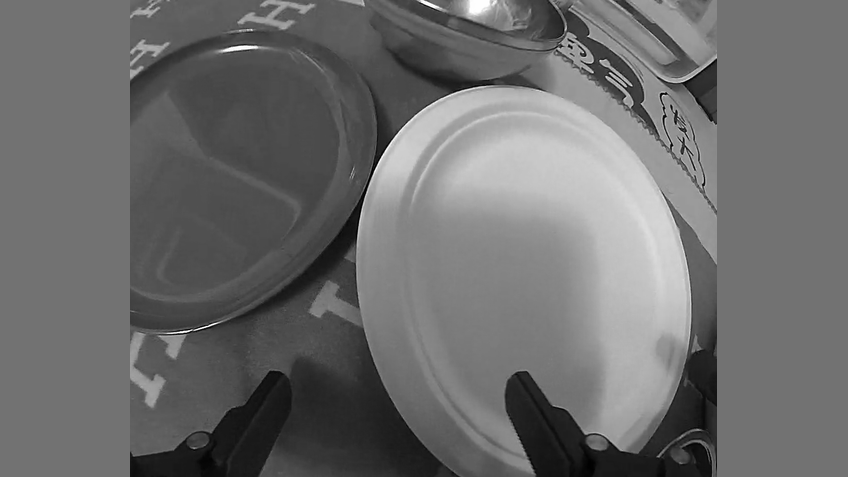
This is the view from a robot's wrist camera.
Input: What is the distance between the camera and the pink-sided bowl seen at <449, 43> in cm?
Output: 13.8 cm
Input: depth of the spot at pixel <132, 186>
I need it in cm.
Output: 11.4 cm
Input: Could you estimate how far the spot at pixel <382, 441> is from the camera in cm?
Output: 11.5 cm
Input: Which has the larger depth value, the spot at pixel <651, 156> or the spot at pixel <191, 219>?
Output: the spot at pixel <651, 156>
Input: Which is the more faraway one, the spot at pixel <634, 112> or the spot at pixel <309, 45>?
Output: the spot at pixel <634, 112>
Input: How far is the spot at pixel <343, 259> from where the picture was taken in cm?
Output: 13.6 cm
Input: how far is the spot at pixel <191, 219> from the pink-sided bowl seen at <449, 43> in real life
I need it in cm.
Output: 14.8 cm
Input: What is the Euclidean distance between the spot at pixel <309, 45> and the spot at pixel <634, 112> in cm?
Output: 29.1 cm
